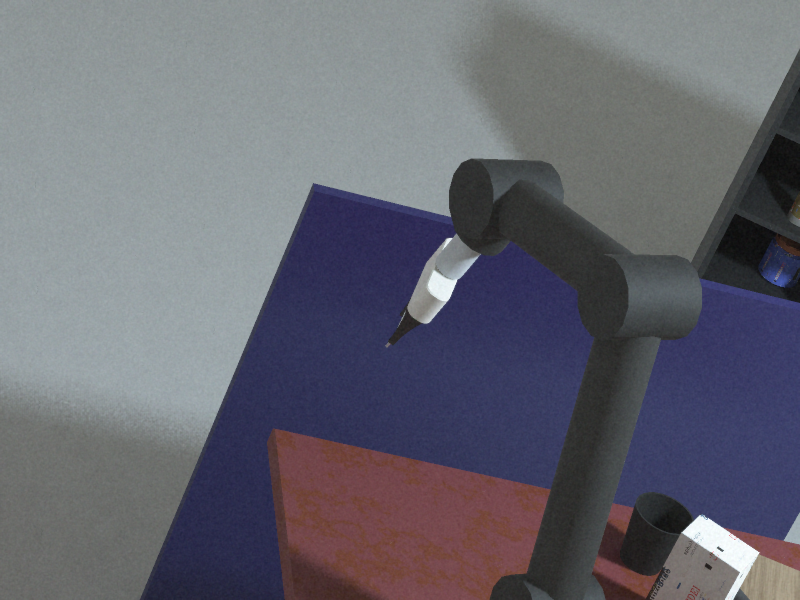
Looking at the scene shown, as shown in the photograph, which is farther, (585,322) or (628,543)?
(628,543)

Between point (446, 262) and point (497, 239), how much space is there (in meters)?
0.096

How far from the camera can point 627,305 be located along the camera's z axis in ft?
11.736

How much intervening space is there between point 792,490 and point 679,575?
0.633 m

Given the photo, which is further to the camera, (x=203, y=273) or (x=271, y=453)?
(x=203, y=273)

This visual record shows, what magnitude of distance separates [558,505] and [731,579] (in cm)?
36.4

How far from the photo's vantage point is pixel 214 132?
6.065 meters

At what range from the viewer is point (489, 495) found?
13.729 ft

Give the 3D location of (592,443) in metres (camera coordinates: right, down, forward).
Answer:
(0.237, 0.177, 3.679)

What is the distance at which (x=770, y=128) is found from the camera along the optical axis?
5.652m

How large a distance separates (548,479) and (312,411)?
1.282ft

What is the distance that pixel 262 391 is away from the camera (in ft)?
14.327

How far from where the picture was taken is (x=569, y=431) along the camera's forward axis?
3707mm

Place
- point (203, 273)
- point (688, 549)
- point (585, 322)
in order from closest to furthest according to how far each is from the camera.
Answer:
point (585, 322) → point (688, 549) → point (203, 273)

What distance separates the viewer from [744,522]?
15.160 ft

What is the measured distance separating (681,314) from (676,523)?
0.629m

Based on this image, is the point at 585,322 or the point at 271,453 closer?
the point at 585,322

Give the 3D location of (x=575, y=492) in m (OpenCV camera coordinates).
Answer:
(0.217, 0.238, 3.705)

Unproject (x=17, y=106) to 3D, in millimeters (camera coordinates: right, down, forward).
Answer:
(-752, -380, 5877)

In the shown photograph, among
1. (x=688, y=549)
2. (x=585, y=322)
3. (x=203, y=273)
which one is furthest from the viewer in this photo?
(x=203, y=273)

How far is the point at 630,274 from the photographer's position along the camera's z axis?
141.21 inches

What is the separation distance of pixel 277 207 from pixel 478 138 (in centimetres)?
67.7

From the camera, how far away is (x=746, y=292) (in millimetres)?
4371
